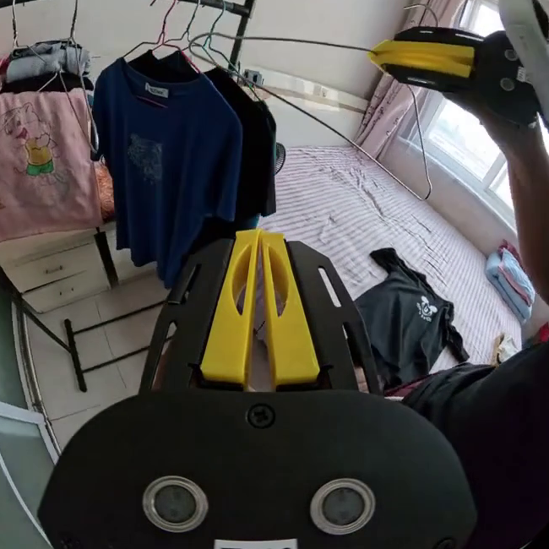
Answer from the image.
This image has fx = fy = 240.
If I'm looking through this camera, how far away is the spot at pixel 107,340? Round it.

121 centimetres

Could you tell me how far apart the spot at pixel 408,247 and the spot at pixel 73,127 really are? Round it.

209 centimetres

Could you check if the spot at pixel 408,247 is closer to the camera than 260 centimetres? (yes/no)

Yes

